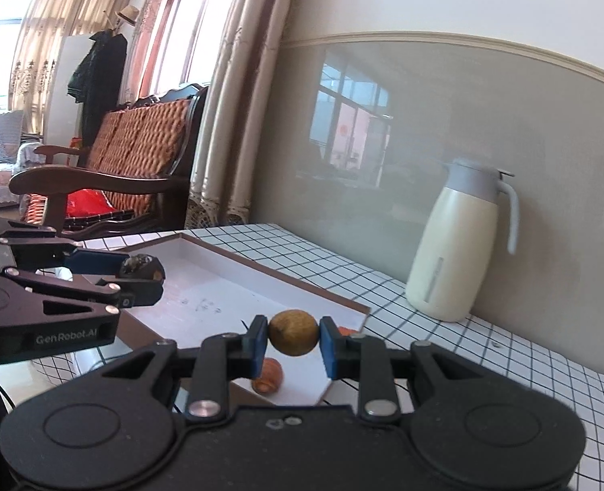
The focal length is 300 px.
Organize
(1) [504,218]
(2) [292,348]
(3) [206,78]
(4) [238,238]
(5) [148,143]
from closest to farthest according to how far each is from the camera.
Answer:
(2) [292,348] < (1) [504,218] < (4) [238,238] < (5) [148,143] < (3) [206,78]

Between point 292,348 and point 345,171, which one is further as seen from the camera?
point 345,171

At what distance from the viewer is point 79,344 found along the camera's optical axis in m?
0.104

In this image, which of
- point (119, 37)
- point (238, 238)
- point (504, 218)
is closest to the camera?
point (504, 218)

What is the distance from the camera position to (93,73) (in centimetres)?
163.1

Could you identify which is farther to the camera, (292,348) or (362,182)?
(362,182)

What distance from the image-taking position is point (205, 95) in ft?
2.878

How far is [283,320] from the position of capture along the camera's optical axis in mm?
142

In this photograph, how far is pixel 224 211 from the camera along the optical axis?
87.1cm

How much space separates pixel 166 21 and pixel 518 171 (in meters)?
2.325

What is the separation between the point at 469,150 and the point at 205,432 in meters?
0.630

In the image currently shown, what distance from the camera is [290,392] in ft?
0.871

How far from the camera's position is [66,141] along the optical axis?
199.2 centimetres

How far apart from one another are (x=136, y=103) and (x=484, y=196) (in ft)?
5.866

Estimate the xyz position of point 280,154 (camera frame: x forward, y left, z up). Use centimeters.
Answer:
(84.3, 6.2, 26.3)

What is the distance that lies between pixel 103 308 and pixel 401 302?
49.3cm

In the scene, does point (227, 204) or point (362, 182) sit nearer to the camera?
point (362, 182)

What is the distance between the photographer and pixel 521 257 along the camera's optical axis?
0.465m

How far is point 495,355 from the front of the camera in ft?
1.267

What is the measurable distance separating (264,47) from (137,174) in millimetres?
701

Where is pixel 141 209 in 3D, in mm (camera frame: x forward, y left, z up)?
(956, 567, 132)

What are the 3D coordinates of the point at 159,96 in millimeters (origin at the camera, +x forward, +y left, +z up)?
(1295, 729, 776)

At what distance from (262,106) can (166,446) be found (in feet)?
2.833
